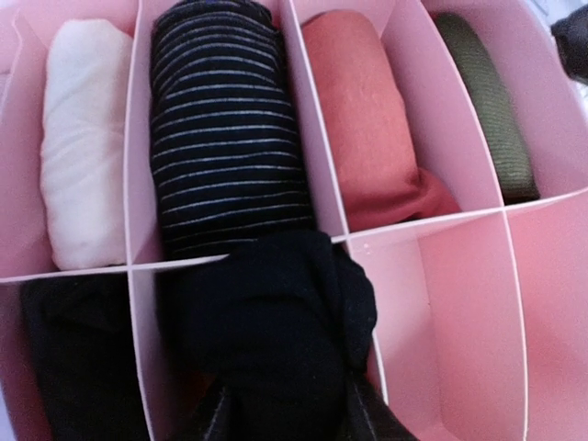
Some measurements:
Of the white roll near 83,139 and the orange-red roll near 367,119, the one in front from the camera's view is the white roll.
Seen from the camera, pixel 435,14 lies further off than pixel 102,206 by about 0.039 m.
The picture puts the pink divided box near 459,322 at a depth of 0.124 m.
